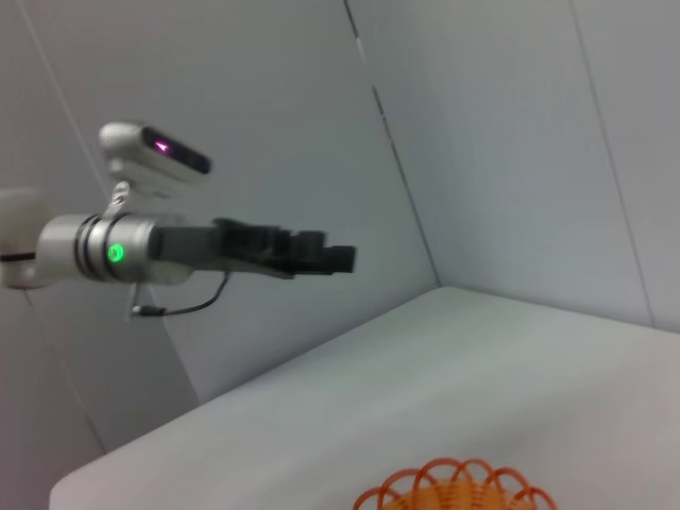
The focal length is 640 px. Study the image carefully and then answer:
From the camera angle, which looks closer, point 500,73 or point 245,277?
point 500,73

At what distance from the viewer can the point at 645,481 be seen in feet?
1.426

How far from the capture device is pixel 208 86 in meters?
0.849

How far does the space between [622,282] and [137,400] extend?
0.881 metres

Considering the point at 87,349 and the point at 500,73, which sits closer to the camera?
the point at 500,73

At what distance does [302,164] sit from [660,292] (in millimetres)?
493

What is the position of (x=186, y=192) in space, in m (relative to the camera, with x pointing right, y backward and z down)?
(-0.212, -0.853, -0.084)

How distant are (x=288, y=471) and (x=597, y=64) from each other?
467 millimetres

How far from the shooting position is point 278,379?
86.3 cm

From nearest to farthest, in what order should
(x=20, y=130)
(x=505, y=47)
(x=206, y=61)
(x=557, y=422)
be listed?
(x=557, y=422)
(x=505, y=47)
(x=206, y=61)
(x=20, y=130)

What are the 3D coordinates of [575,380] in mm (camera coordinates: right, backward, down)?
(208, -590, 113)

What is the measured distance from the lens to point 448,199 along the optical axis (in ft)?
2.883

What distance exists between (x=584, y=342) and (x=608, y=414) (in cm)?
14.2

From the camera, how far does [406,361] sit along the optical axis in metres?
0.765

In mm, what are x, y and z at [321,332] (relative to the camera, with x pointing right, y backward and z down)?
(-38, -944, 111)

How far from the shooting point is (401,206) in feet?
3.181

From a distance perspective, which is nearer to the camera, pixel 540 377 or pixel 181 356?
pixel 540 377

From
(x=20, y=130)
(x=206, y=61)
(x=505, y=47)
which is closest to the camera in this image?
(x=505, y=47)

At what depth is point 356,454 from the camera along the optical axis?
60.5 cm

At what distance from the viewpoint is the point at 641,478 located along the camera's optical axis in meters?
0.440

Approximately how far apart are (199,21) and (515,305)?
544 millimetres

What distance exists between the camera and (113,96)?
81.1cm

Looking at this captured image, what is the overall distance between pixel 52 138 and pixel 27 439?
0.519m
